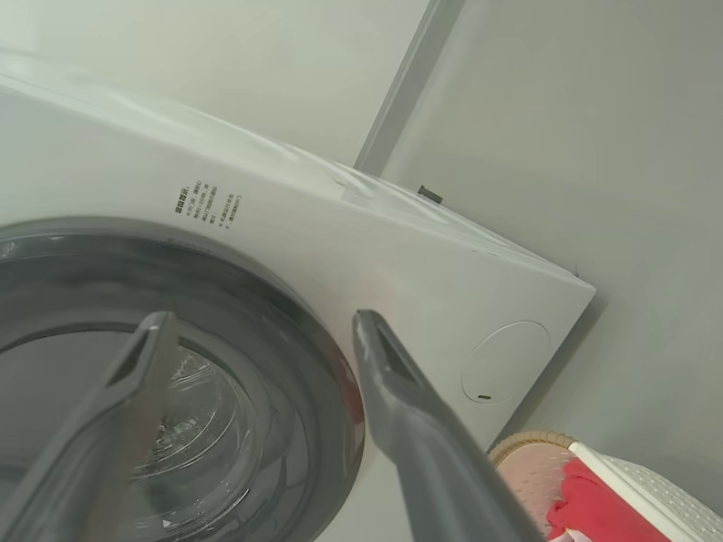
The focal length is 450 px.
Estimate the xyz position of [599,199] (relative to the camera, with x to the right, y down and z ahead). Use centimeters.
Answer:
(29.1, -8.7, 63.1)

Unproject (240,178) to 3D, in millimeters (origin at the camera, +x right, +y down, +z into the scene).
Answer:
(-102, -78, 376)

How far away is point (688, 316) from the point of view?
496 millimetres

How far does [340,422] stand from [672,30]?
605 mm

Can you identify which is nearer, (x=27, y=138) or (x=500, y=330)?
(x=27, y=138)

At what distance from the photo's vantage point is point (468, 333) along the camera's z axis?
0.522 m

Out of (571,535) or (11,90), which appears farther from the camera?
(571,535)

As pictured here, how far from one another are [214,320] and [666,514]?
366 millimetres

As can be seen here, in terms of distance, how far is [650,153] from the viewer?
59.2 centimetres

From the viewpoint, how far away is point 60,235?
309 mm

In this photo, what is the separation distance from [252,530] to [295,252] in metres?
0.332

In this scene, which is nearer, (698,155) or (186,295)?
(186,295)

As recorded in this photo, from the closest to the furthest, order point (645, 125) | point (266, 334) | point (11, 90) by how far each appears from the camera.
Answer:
1. point (11, 90)
2. point (266, 334)
3. point (645, 125)

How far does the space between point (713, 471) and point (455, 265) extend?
0.285 m

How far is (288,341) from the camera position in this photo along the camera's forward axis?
16.19 inches

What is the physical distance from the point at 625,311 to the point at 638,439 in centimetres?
13.9

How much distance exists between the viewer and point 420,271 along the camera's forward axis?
47.1cm

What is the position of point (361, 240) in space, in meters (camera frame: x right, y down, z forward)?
(-0.002, -0.028, 0.436)

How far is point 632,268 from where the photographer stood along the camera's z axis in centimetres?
56.4

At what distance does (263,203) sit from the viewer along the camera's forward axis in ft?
1.276

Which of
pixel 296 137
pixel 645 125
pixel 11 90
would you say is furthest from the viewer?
pixel 296 137

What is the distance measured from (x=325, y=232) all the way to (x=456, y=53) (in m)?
0.792

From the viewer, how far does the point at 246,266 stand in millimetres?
375
